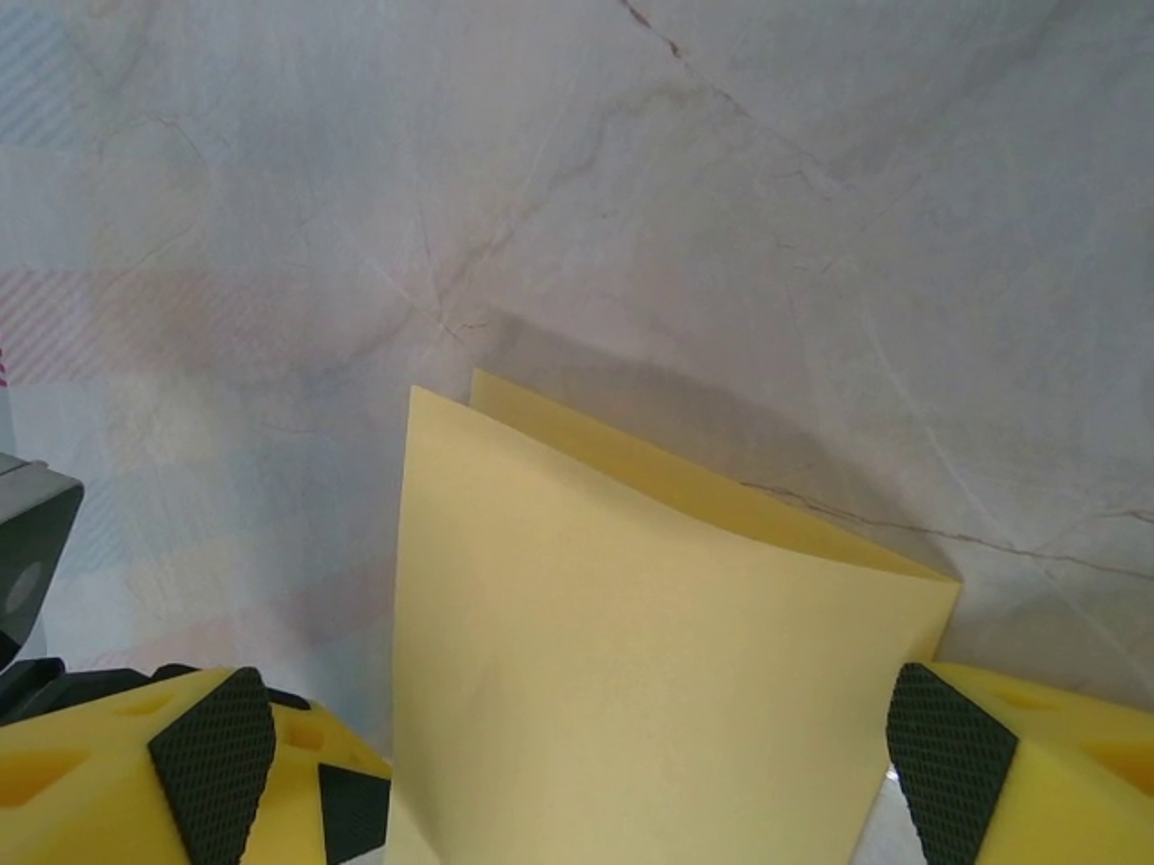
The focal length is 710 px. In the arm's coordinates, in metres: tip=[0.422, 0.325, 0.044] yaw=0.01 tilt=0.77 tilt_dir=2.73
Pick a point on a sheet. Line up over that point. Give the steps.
Sheet: at (630, 685)
Spot straight below the gripper: (688, 635)
Error right in the image ≈ -0.010 m
Error up in the image ≈ -0.013 m
Image right, in the arm's axes = (cos(yaw), sin(yaw)) = (cos(0.01), sin(0.01)) = (1.000, 0.010)
Image up, in the arm's axes = (-sin(yaw), cos(yaw)) = (-0.010, 1.000)
Move = error right · image right + error up · image up = -0.010 · (1.000, 0.010) + (-0.013) · (-0.010, 1.000) = (-0.010, -0.013) m
New position = tip + move = (0.422, 0.325) + (-0.010, -0.013) = (0.412, 0.312) m
Distance to move = √((-0.010)² + (-0.013)²) = 0.016 m
Lined up to begin with (within 0.02 m)? 0.016 < 0.02, so yes
